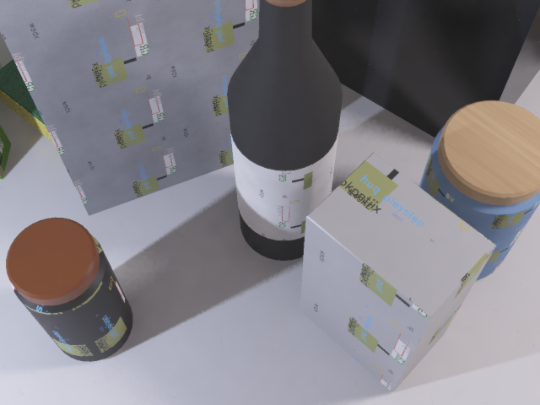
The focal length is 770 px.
what is distance of the point at (x=103, y=227) to the camera
1) 103 cm
2) 67 cm
2) 67 cm
Please report the distance between the lens and the jar at pixel (x=70, y=288).
1) 49 cm
2) 26 cm
3) 94 cm
1) 49 cm
Compute the norm of the vector from the jar at pixel (x=70, y=288) to the box at pixel (x=386, y=269).
1) 20 cm
2) 32 cm
1) 20 cm
